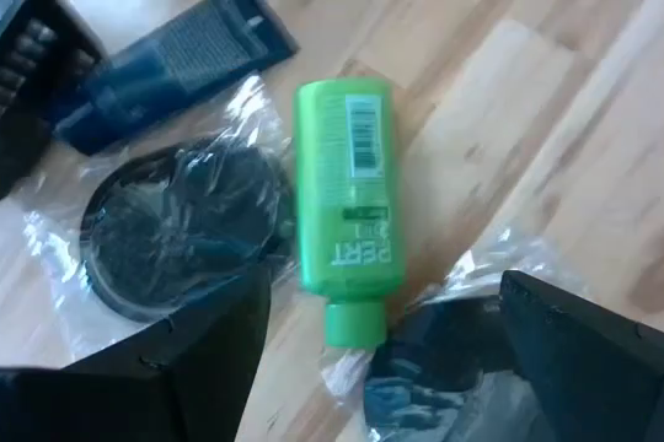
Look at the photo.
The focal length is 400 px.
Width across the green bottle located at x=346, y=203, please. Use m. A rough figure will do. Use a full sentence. Measured across, the green bottle located at x=346, y=203 comes to 0.04 m.
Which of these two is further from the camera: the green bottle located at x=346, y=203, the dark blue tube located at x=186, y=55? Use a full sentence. Of the green bottle located at x=346, y=203 and the dark blue tube located at x=186, y=55, the one farther from the camera is the dark blue tube.
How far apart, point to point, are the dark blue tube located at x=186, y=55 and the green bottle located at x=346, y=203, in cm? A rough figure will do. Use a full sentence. The direct distance between the dark blue tube located at x=186, y=55 and the green bottle located at x=346, y=203 works out to 10 cm.
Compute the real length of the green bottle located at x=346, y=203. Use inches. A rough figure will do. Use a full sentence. Based on the photo, the length of the green bottle located at x=346, y=203 is estimated at 4 in.
